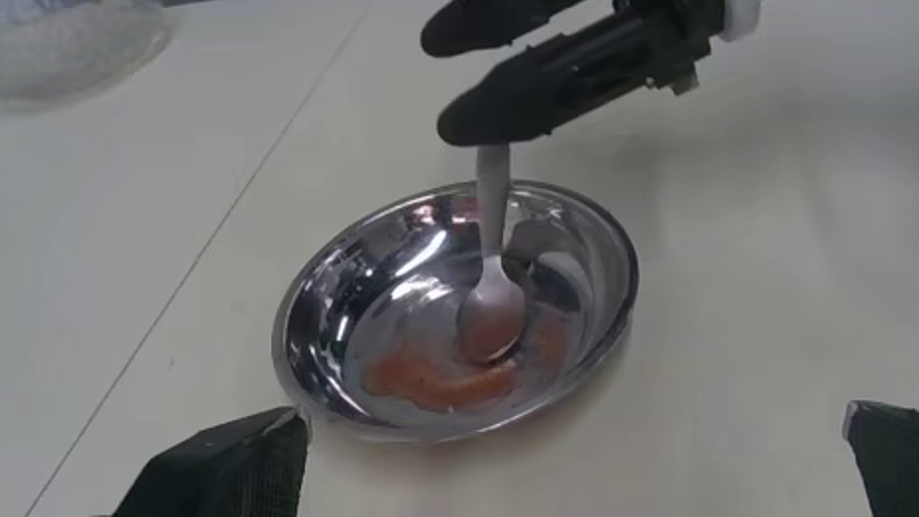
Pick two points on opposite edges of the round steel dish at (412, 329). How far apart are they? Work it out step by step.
True span ≈ 13.9 cm
Endpoints: (283, 385), (626, 238)
Span in the image = sqrt((626 - 283)^2 + (385 - 238)^2) = 373 px
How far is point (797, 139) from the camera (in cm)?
35.8
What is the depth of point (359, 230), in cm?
33.4
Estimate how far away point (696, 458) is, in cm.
25.3
